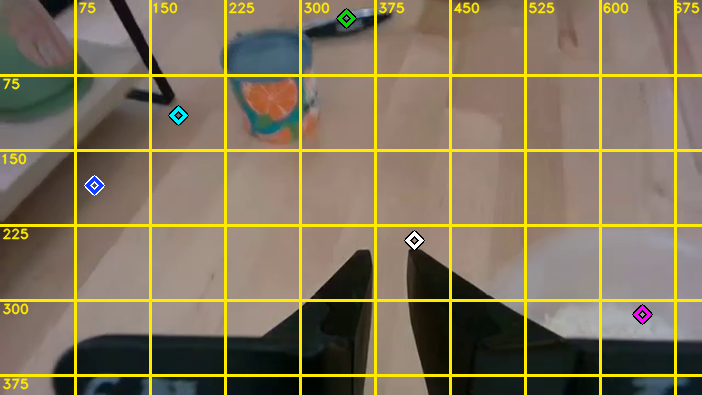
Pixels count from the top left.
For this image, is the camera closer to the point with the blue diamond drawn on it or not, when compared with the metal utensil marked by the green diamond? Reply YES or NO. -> YES
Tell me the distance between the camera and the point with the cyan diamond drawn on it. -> 29.6 cm
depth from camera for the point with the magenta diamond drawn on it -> 18.9 cm
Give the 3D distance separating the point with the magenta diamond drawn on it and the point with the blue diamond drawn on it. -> 35.8 cm
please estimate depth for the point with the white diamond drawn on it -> 22.9 cm
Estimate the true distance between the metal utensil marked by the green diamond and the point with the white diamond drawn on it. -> 24.0 cm
